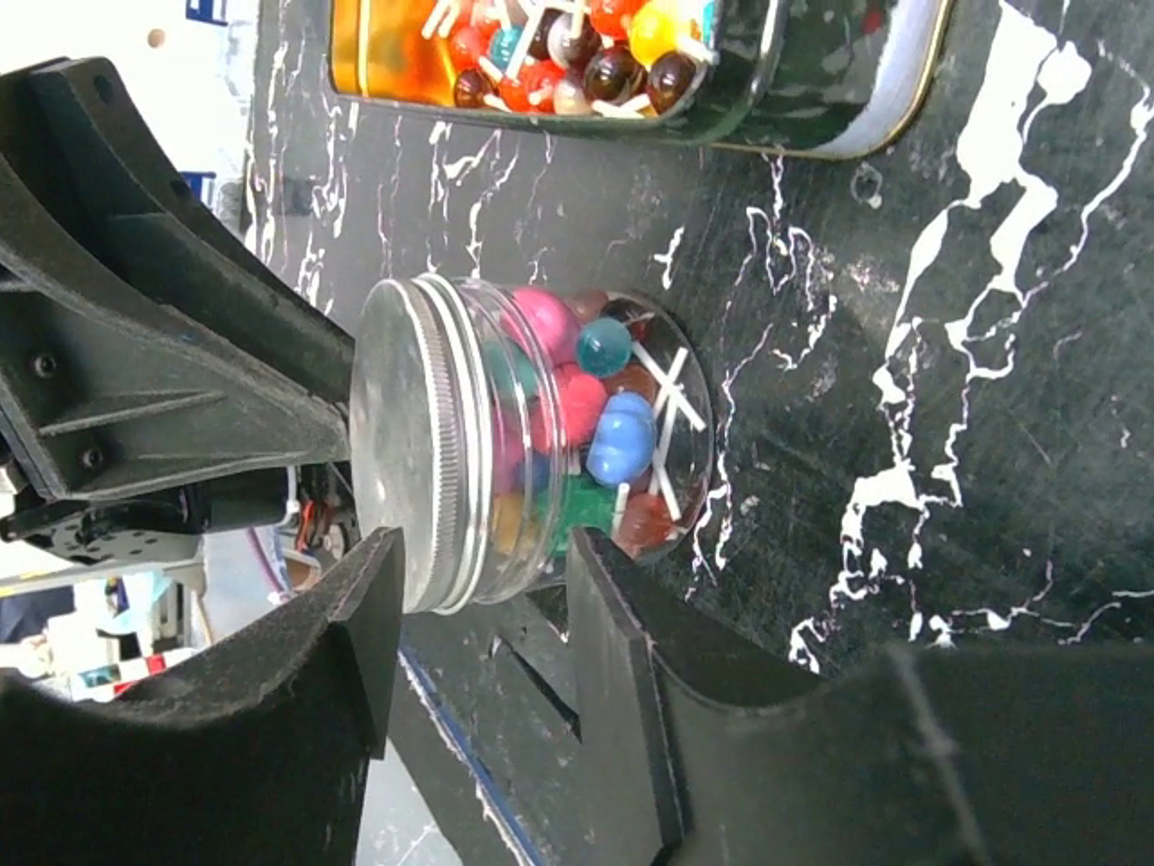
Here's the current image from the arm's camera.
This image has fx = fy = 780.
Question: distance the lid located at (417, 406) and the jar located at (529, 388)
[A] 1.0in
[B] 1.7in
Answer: A

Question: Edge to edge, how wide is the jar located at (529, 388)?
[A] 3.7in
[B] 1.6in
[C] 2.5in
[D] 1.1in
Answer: A

